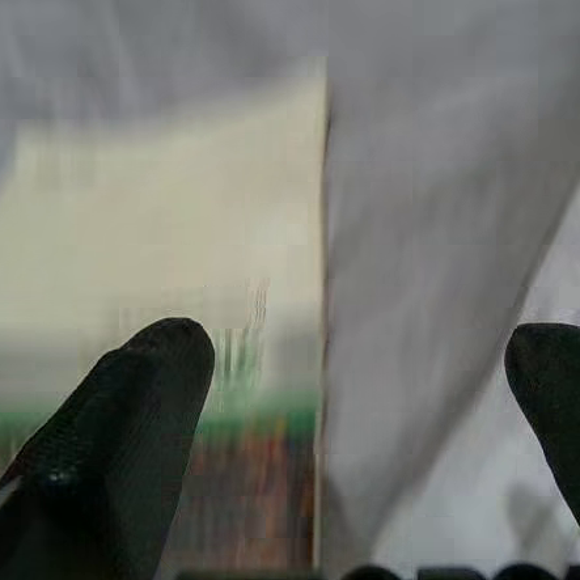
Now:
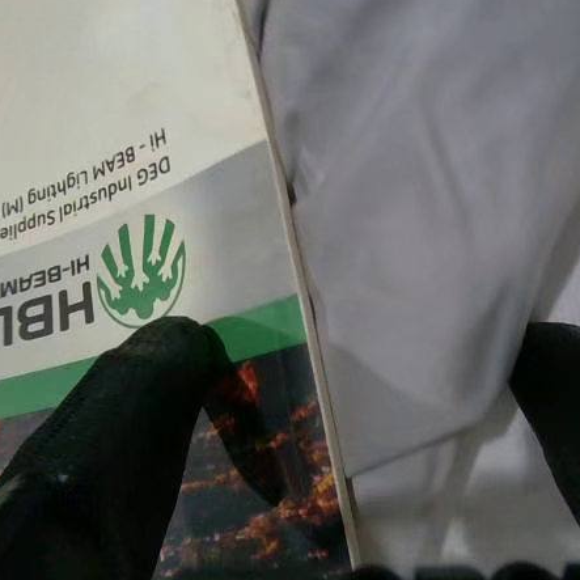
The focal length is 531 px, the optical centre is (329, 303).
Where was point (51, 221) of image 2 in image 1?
hidden
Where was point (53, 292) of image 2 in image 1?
hidden
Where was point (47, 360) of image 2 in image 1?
hidden
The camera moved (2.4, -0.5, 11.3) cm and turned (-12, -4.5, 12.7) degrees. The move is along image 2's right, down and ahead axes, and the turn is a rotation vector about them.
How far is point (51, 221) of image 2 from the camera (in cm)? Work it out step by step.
Same point in image 1: hidden, so can't triangulate
Estimated depth ≈ 12.3 cm
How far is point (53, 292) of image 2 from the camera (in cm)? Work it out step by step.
Same point in image 1: hidden, so can't triangulate
Estimated depth ≈ 11.9 cm
